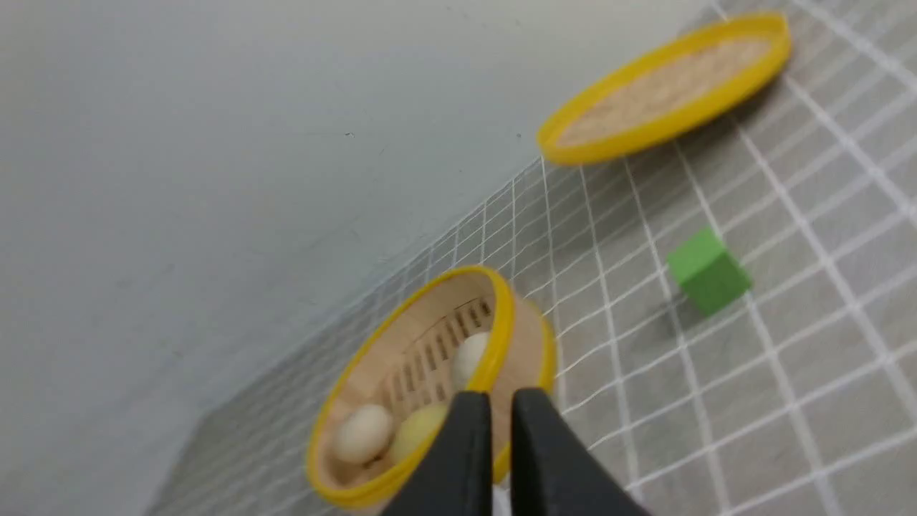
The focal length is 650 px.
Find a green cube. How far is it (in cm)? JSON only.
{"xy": [708, 273], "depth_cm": 40.6}
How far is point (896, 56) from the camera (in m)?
0.422
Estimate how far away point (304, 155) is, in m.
0.852
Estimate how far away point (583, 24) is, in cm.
75.9
